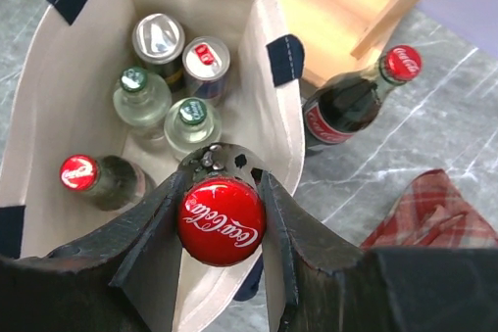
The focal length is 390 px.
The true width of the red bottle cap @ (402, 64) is 3 cm.
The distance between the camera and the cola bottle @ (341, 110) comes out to 36 cm.
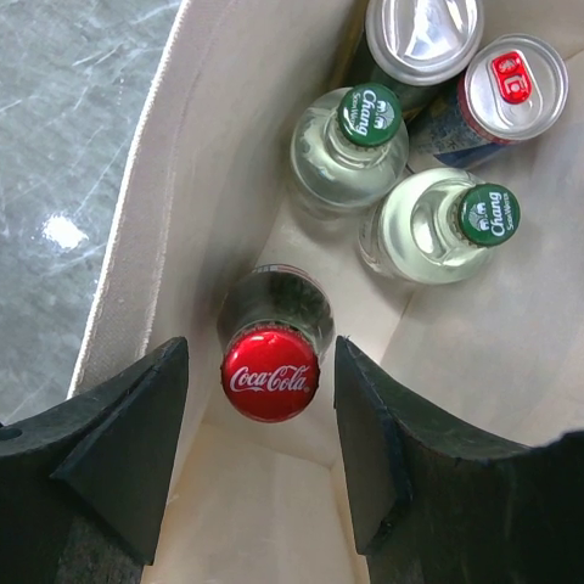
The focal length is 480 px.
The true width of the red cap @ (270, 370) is 3 cm.
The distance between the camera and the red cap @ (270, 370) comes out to 13 cm.
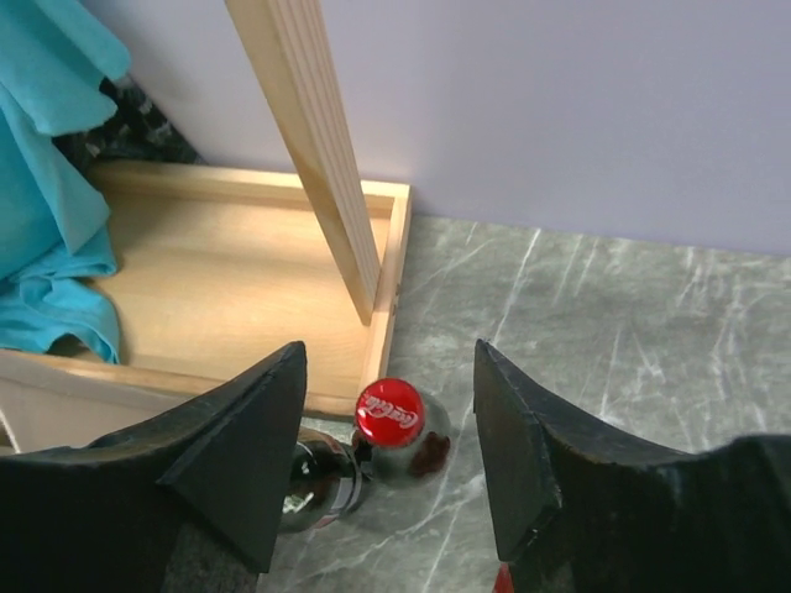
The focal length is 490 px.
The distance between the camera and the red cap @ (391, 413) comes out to 19 cm.
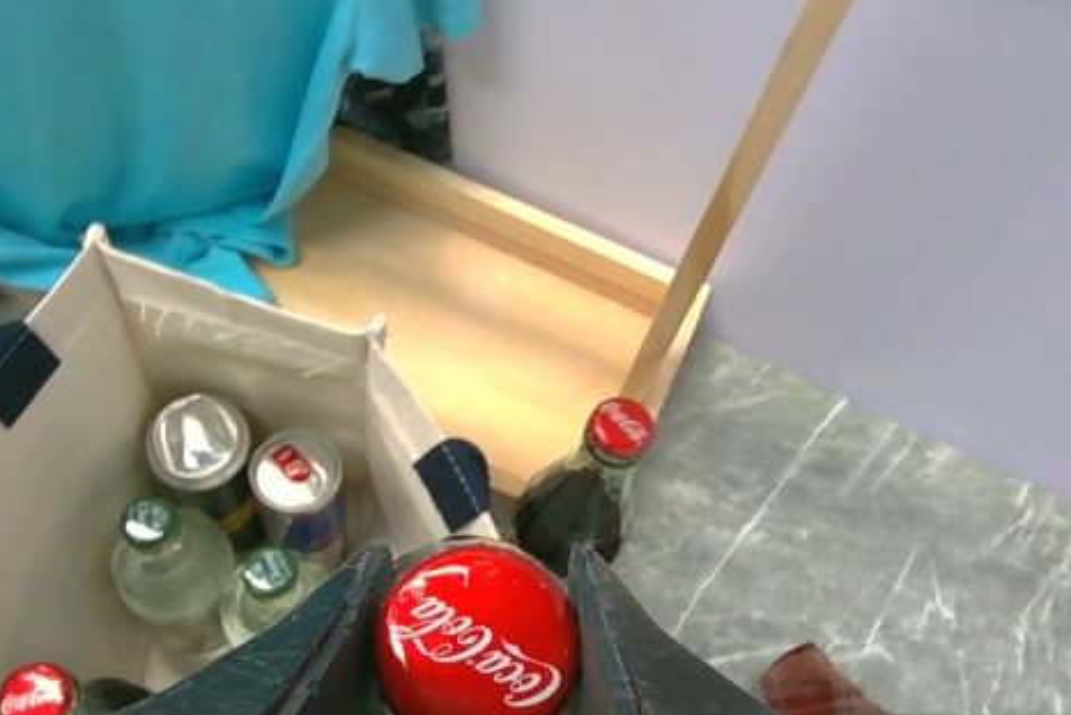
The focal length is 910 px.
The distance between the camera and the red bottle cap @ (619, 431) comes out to 38 cm.
